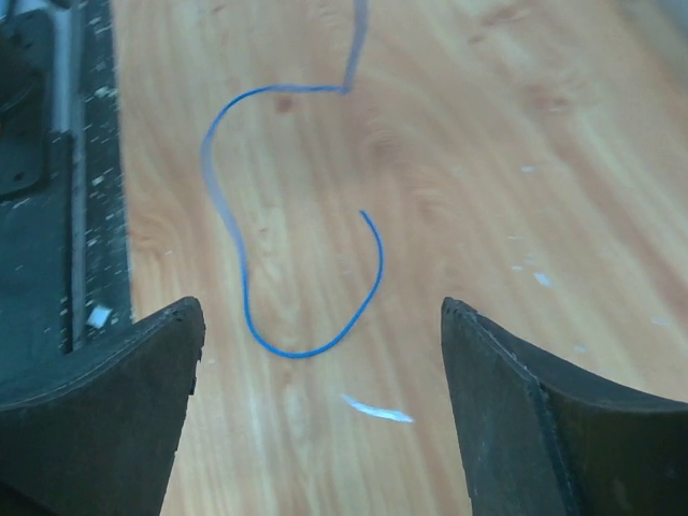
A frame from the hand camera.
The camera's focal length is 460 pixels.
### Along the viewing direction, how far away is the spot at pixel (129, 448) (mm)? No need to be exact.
94 millimeters

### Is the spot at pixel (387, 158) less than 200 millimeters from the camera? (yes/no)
no

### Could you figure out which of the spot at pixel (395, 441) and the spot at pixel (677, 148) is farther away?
the spot at pixel (677, 148)

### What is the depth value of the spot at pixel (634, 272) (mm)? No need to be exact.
231 millimeters

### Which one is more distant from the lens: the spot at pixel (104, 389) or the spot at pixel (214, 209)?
the spot at pixel (214, 209)

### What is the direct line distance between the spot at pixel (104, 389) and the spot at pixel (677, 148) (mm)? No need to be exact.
306 millimeters

